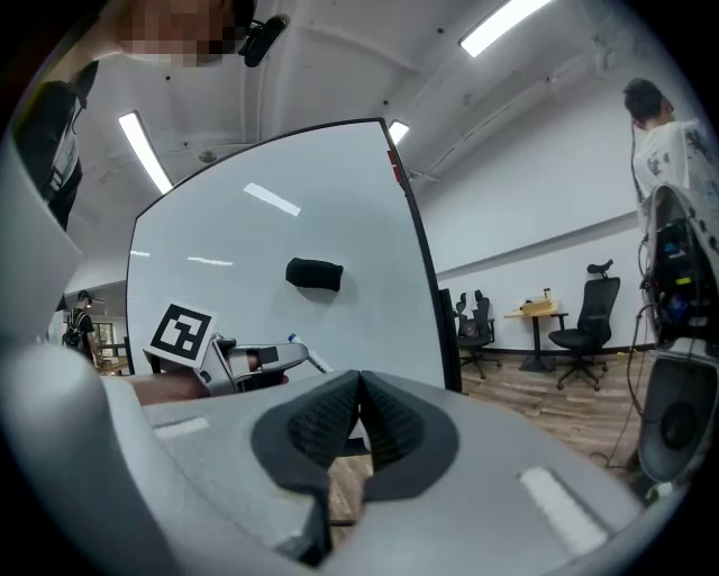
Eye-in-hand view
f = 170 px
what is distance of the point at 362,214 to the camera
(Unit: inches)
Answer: approx. 15.3 inches
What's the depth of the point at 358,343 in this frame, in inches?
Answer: approx. 13.8 inches
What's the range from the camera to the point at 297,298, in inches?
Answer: approx. 14.3 inches
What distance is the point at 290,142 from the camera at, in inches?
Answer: approx. 16.7 inches
